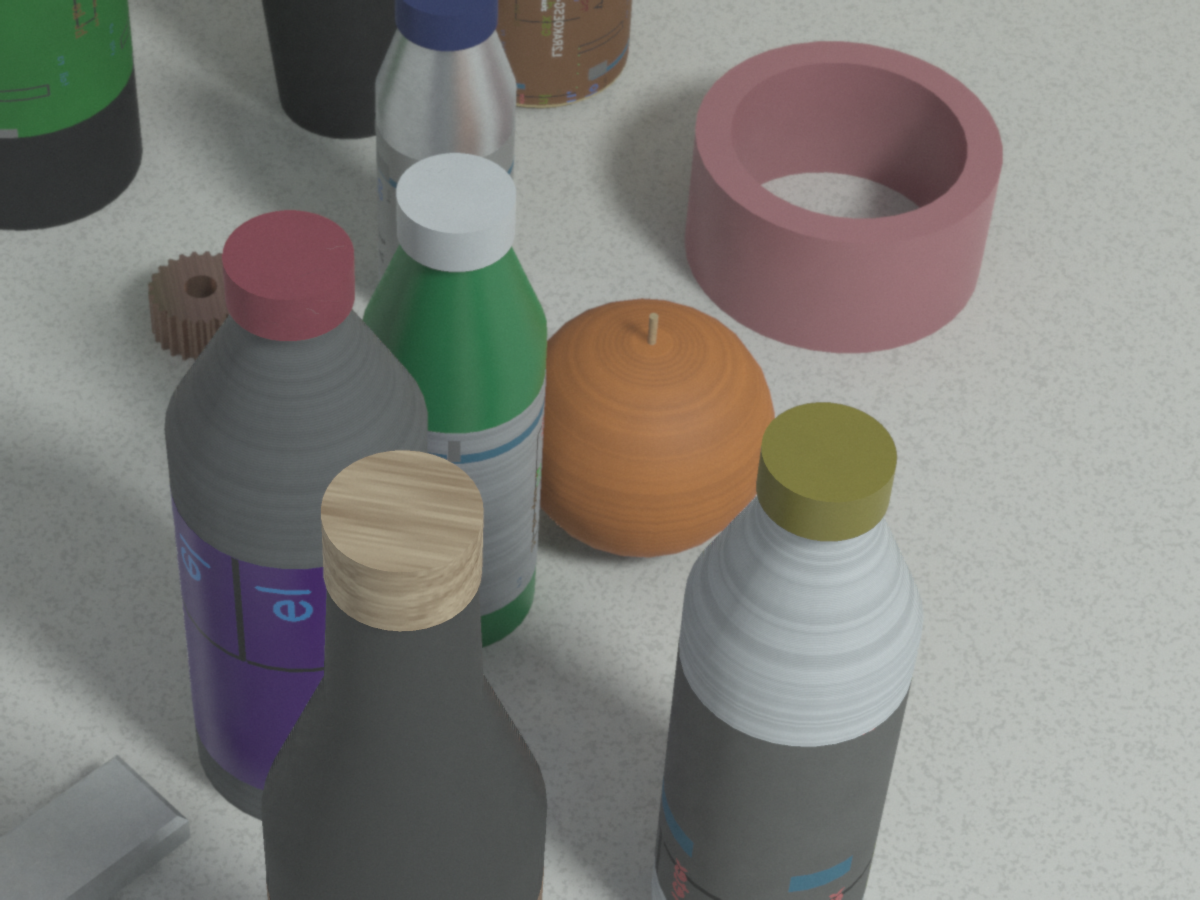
Q: From the camera's point of view, which is nearer: the gear seen at x=187, y=303 or the bottle seen at x=269, y=481?
A: the bottle
Q: What's the distance from my viewpoint to the point at x=477, y=358? Round it.
A: 68 centimeters
Q: Say the depth of the point at x=16, y=226. Round it.
A: 87 centimeters
Q: How much is the distance from the bottle seen at x=269, y=481 to the point at x=880, y=183? Round it.
A: 35 centimeters
Q: Please estimate how far the gear seen at x=187, y=303 lies from the point at x=138, y=0. Round it.
A: 18 centimeters
Q: Which is the more faraway one, the point at x=315, y=513 or the point at x=138, y=0?
A: the point at x=138, y=0
